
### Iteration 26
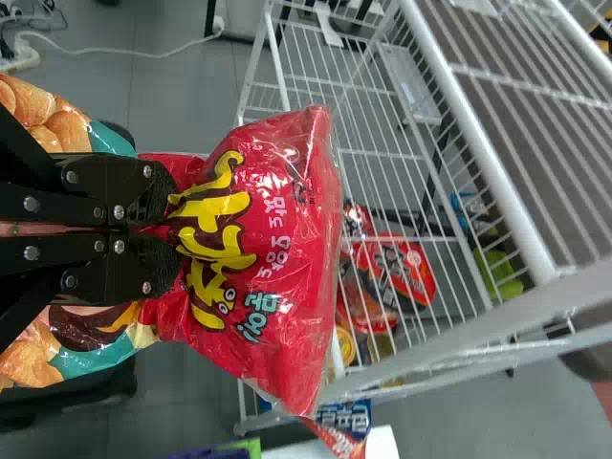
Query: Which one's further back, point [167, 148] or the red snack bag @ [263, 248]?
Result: point [167, 148]
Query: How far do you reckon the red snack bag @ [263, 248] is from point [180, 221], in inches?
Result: 1.4 inches
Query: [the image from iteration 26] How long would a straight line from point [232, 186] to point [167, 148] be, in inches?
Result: 55.7 inches

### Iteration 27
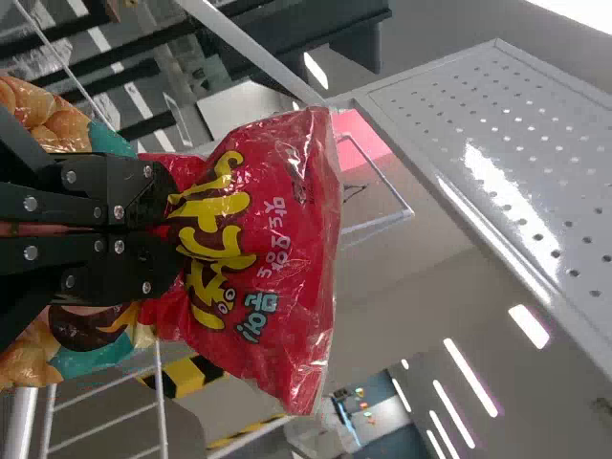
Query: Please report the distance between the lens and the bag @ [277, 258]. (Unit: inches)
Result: 6.8 inches
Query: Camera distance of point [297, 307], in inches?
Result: 7.2 inches

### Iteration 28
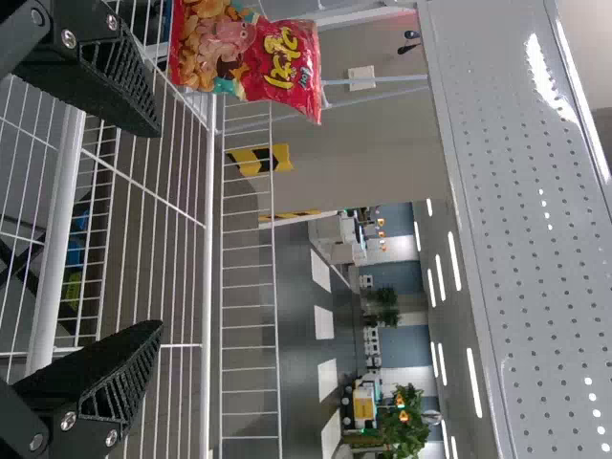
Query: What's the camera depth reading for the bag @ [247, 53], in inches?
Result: 20.6 inches
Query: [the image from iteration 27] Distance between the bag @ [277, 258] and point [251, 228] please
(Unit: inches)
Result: 0.8 inches
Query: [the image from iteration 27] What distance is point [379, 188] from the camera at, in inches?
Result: 67.6 inches
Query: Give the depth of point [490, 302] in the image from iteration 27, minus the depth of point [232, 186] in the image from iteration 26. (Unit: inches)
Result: 65.4 inches
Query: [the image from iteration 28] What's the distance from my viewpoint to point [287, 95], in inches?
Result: 21.3 inches
